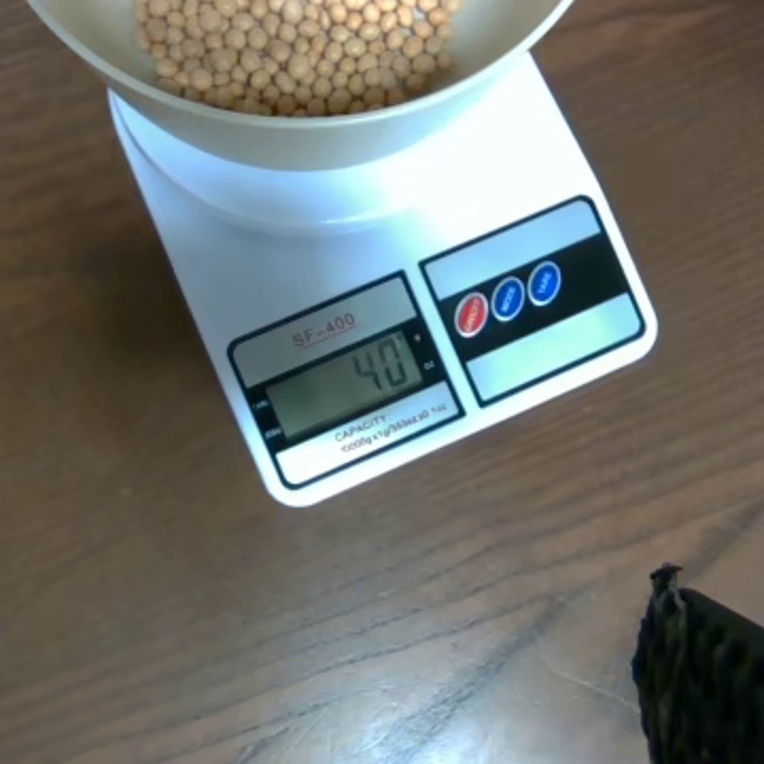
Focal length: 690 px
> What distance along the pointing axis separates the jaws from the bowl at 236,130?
The remaining forward travel before the fingers are even with the bowl at 236,130 is 4.2 inches.
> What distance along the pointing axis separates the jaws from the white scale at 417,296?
The remaining forward travel before the fingers are even with the white scale at 417,296 is 6.4 inches.
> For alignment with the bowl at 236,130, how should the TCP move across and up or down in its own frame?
The in-plane displacement from the gripper axis to the bowl at 236,130 amounts to 0.7 inches left and 2.1 inches up.
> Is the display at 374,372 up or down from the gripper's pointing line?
For pointing at the display at 374,372, the required vertical shift in the gripper's own frame is down.
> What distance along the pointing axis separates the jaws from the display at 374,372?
The remaining forward travel before the fingers are even with the display at 374,372 is 5.8 inches.
